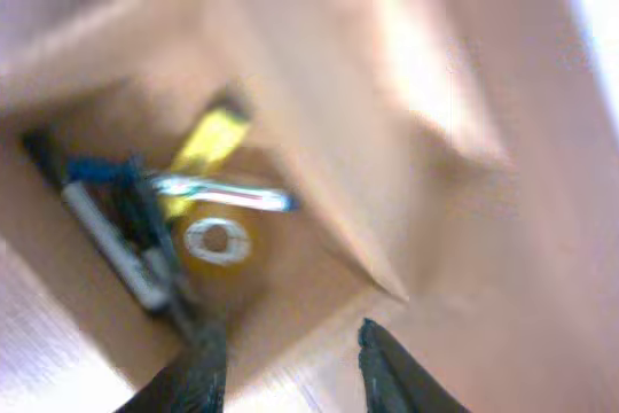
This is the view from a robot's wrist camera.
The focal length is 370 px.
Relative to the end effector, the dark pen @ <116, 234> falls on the left.
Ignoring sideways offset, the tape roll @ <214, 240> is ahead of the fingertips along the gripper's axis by 18.7 cm.
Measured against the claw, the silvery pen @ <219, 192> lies left.
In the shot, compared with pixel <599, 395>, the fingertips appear higher.
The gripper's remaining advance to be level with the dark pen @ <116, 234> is 15.3 cm.
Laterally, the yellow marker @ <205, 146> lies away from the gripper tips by 7.0 cm to the left.
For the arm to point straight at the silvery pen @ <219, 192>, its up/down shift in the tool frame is 4.2 cm down.
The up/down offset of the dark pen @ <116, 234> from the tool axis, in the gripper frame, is 5.4 cm down.
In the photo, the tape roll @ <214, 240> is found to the left of the gripper.
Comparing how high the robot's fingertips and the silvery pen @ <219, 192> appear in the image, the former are lower.
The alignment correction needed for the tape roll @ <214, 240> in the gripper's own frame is 6.6 cm to the left and 7.8 cm down.
